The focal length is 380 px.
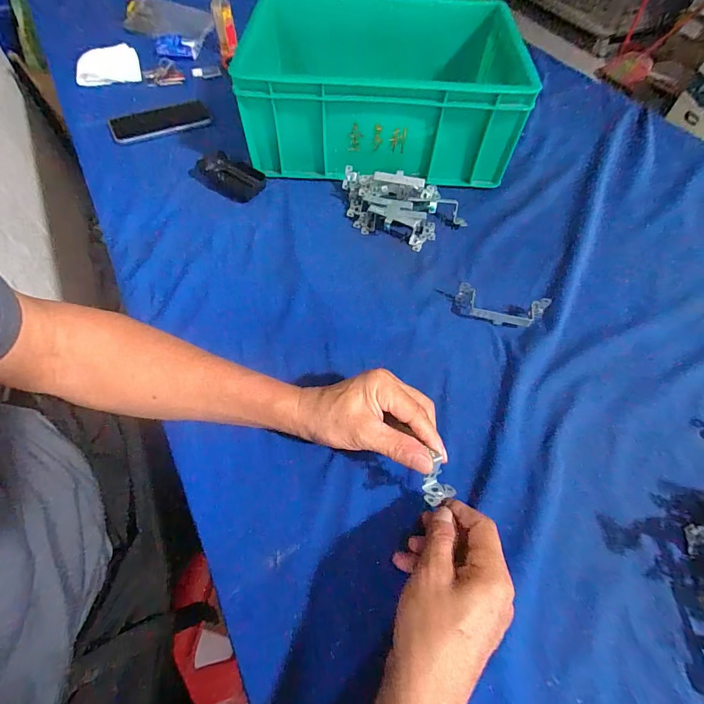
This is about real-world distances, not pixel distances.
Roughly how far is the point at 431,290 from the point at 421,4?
51.3 centimetres

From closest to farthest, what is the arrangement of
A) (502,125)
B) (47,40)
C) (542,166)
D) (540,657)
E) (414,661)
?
1. (414,661)
2. (540,657)
3. (502,125)
4. (542,166)
5. (47,40)

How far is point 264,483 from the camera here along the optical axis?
36.3 centimetres

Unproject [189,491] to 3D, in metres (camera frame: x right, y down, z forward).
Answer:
(-0.153, 0.131, 0.356)

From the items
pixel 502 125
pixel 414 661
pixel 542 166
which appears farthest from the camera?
pixel 542 166

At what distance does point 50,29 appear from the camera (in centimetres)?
95.7

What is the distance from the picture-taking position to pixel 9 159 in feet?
3.19

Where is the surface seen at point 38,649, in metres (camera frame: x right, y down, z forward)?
(-0.222, 0.211, 0.268)

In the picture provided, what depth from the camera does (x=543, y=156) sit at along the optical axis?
0.63 metres

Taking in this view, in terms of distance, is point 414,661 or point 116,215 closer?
point 414,661

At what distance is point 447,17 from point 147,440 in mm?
805

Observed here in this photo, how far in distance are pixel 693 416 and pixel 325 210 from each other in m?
0.51

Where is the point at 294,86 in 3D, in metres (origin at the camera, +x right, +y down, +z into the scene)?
(-0.072, -0.337, 0.480)

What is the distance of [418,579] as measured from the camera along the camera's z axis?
25.8cm

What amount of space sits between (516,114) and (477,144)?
2.31 inches

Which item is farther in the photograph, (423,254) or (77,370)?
(423,254)

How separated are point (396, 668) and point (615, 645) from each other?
19.4 centimetres

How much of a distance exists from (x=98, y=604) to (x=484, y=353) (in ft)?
1.50

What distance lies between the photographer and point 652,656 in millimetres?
293

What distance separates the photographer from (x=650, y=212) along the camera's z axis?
1.879 ft

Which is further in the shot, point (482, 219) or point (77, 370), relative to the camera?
point (482, 219)

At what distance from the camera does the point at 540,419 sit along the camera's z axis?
0.40 metres

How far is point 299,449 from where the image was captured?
1.231 ft
